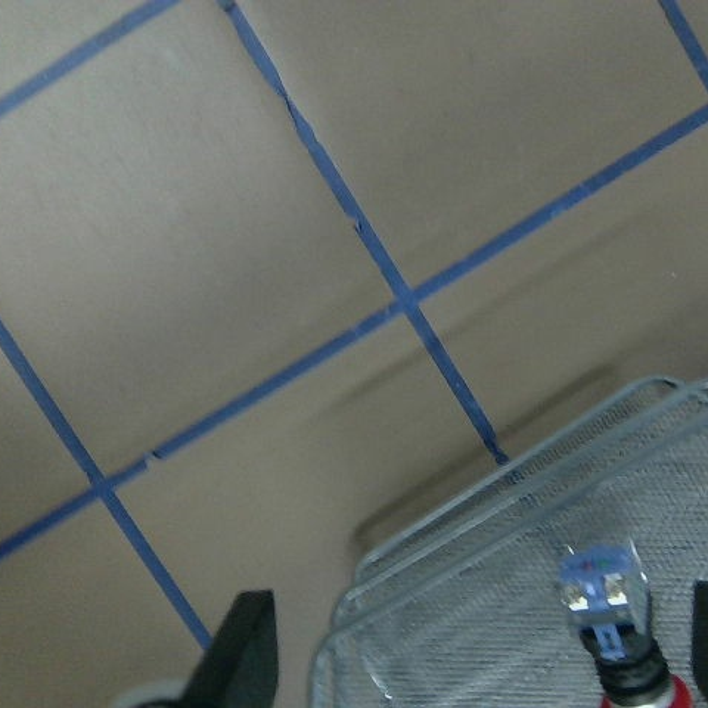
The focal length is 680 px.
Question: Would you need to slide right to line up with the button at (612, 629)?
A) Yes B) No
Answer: A)

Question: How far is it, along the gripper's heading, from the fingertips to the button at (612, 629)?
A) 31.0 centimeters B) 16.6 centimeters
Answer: B)

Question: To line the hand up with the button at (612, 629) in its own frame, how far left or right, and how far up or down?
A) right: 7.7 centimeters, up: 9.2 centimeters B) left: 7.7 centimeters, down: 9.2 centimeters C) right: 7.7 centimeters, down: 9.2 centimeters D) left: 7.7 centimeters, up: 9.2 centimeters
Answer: C)

